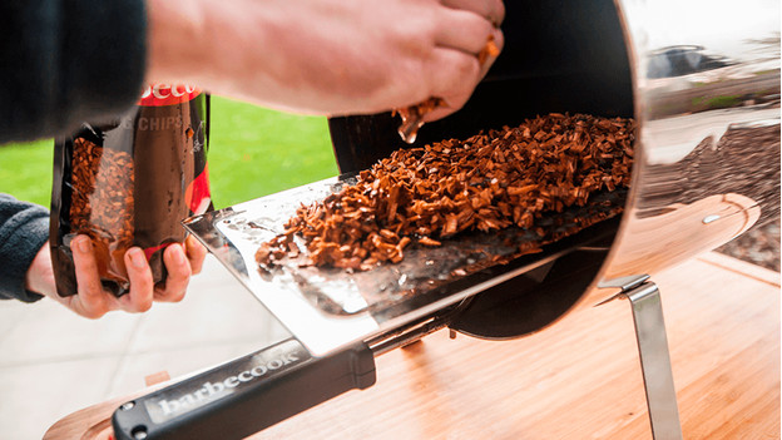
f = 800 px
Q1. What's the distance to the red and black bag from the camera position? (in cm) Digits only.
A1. 55.2

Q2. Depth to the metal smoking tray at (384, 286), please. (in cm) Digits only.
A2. 45.6

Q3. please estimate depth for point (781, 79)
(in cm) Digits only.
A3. 46.1

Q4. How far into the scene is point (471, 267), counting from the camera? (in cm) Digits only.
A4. 46.7

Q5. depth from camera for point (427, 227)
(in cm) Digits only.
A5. 51.5

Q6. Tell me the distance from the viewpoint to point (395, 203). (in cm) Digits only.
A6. 53.2

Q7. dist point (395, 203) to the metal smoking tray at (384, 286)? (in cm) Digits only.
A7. 9.0

